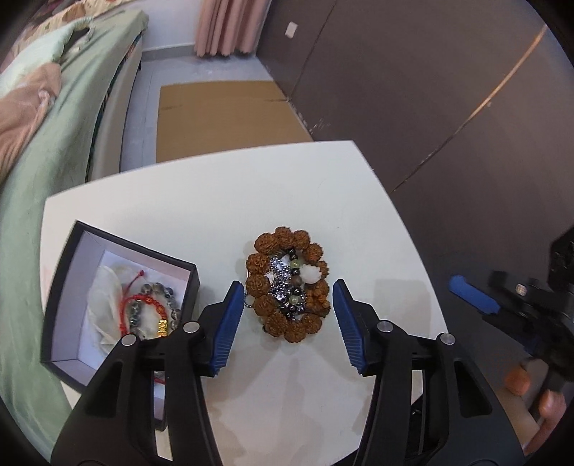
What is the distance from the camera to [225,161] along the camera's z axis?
23.6 centimetres

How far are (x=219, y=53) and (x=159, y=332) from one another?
5.771 ft

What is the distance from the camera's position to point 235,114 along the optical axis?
3.016 feet

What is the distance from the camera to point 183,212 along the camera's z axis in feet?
0.646

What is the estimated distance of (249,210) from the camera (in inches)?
8.66

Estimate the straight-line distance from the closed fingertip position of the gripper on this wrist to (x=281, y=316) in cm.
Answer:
4.7

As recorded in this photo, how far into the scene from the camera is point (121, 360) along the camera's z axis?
48 millimetres

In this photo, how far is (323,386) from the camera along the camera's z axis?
16.4cm

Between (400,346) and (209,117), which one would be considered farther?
(209,117)

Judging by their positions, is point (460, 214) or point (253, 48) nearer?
point (460, 214)

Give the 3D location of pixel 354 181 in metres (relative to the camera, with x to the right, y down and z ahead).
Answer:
(0.091, -0.065, 0.282)

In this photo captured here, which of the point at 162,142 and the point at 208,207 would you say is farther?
the point at 162,142

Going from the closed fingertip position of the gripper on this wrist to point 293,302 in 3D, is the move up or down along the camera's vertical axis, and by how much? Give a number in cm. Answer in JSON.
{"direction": "down", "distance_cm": 2.4}

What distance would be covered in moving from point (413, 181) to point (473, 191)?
199mm

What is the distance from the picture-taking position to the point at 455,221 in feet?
1.572

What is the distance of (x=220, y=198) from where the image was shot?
8.47 inches

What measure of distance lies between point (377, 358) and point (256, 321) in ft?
0.441

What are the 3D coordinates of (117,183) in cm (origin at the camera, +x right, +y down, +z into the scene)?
(-18.3, -5.0, 18.3)

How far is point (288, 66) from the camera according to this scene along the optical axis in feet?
3.213

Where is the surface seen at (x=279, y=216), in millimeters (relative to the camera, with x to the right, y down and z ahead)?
(-8, -14, 227)

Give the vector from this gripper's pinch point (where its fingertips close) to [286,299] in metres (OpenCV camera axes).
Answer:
(0.000, 0.022, 0.044)

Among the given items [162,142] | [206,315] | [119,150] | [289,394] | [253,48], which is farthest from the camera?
[253,48]

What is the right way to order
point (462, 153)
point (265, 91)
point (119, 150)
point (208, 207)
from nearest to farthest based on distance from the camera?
point (208, 207), point (462, 153), point (119, 150), point (265, 91)

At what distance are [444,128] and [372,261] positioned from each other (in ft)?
1.622

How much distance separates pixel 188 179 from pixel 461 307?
0.745 m

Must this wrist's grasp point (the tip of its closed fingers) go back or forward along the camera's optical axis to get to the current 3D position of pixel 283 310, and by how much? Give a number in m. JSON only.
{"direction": "forward", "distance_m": 0.041}

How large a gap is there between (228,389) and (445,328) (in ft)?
0.916
